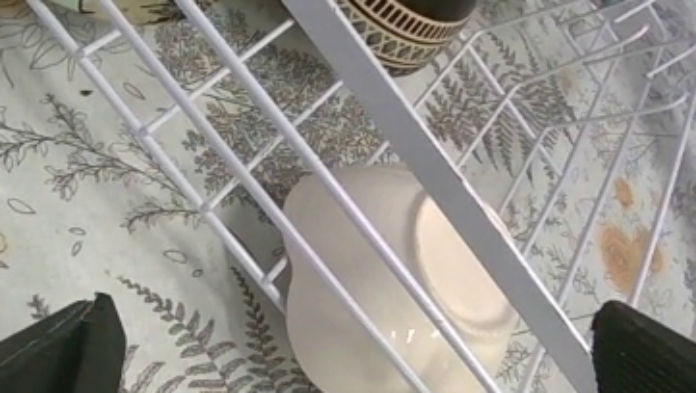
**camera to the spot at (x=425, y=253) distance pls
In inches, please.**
10.1 inches

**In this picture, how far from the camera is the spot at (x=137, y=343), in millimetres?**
250 millimetres

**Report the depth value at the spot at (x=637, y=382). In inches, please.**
4.8 inches

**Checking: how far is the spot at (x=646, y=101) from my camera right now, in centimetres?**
60.1 centimetres

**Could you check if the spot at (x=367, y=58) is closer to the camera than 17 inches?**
yes

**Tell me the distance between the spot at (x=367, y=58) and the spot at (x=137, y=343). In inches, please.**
4.8 inches

